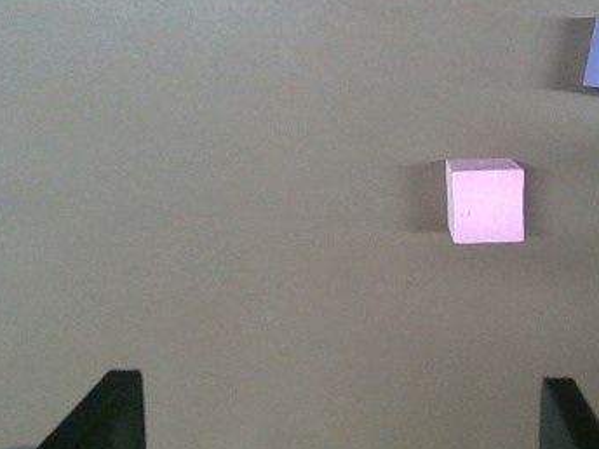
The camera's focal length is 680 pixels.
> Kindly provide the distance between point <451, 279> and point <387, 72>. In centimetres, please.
roughly 20.6 centimeters
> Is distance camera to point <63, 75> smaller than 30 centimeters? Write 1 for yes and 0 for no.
0
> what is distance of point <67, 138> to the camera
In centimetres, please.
roughly 64.8 centimeters
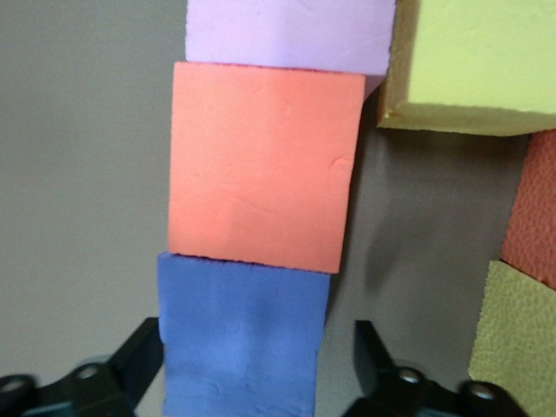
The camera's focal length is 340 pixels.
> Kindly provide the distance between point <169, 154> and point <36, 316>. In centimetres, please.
roughly 12.6 centimeters
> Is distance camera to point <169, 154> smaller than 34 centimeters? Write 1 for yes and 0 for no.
1
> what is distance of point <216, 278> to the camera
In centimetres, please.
roughly 11.4 centimeters
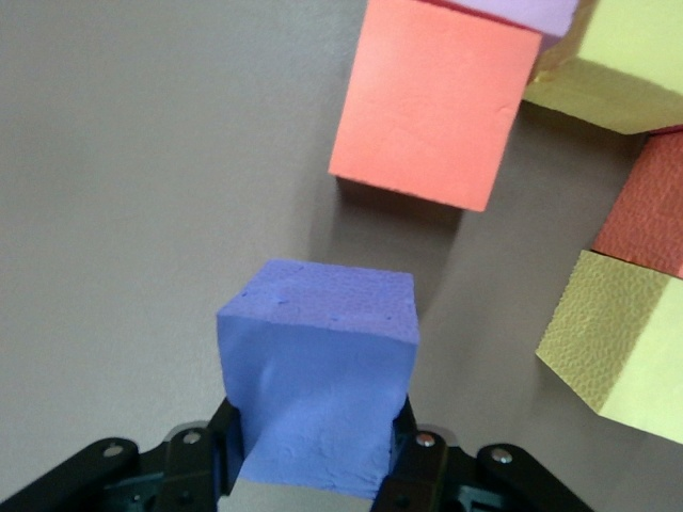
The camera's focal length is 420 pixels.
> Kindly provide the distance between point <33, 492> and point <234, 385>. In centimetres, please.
roughly 5.3 centimeters
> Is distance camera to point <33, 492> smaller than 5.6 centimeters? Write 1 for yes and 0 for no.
0
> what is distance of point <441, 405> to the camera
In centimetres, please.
roughly 22.6 centimeters
